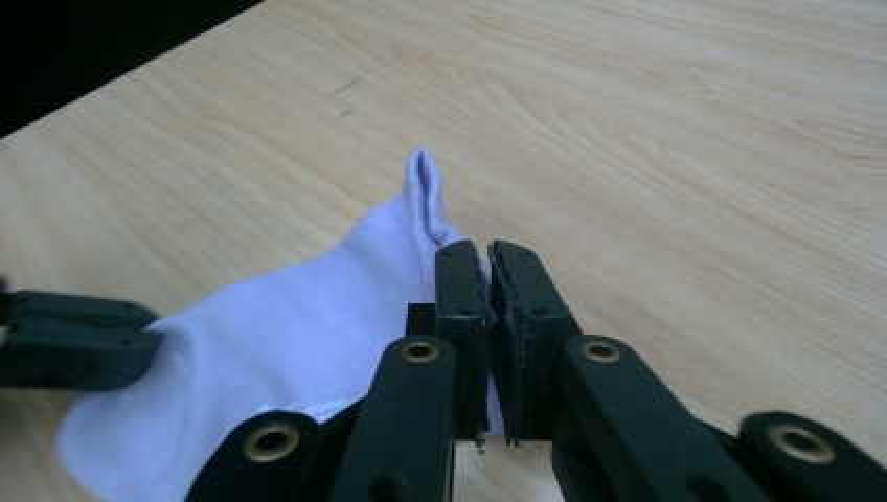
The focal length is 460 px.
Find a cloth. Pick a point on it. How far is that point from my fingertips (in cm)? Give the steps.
Where the fingertips would meet: pixel (478, 277), depth: about 11.2 cm
Cloth: pixel (275, 346), depth: about 15.8 cm
Forward = object depth - fingertip depth = 15.8 - 11.2 = 4.6 cm
Right of the fingertips: about -6.7 cm
Down from the fingertips: about 2.7 cm
Straight-line distance = sqrt(forward^2 + right^2 + down^2) = sqrt(4.6^2 + (-6.7)^2 + 2.7^2) = 8.6 cm
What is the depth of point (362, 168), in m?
0.217
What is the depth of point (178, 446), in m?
0.142
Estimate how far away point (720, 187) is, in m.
0.185
